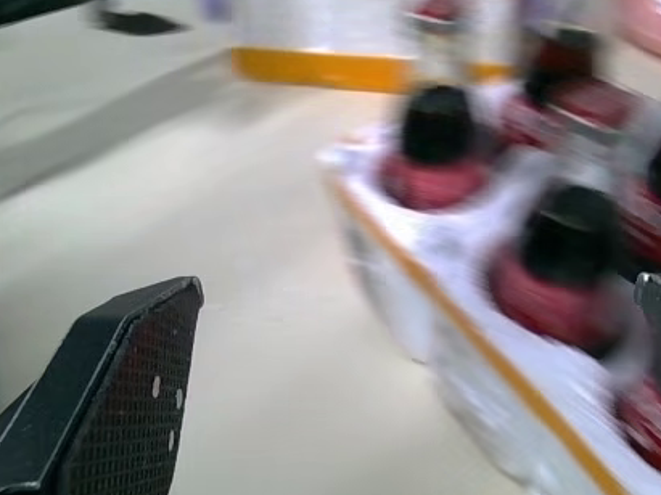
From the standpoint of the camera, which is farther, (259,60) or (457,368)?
(259,60)

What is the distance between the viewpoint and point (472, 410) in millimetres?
298

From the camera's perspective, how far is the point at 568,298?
0.795 feet

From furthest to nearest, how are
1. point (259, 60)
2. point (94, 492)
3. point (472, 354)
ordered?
point (259, 60)
point (472, 354)
point (94, 492)

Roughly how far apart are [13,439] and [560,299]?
0.218 meters

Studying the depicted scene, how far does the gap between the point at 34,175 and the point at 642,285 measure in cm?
50.3

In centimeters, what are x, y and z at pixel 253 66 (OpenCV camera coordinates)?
(-6.9, -16.1, 56.9)

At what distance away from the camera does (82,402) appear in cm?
6.3

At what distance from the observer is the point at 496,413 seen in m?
0.274

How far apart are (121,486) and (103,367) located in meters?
0.013

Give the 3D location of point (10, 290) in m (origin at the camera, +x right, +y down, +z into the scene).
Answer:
(-0.217, 0.029, 0.427)

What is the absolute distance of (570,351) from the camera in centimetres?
24.2

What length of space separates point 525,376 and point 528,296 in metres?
0.033

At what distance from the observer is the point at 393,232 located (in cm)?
29.7

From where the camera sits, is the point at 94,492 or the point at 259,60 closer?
the point at 94,492

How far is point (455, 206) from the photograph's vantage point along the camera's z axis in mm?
306

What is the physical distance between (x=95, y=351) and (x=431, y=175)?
24.4 centimetres

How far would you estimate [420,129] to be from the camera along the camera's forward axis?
0.958 ft

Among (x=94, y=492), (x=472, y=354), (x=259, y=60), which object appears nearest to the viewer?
(x=94, y=492)

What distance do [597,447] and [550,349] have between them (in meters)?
0.042

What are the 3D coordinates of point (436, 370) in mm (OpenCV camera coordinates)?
(53, 62, 318)

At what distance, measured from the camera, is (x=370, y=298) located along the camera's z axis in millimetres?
361
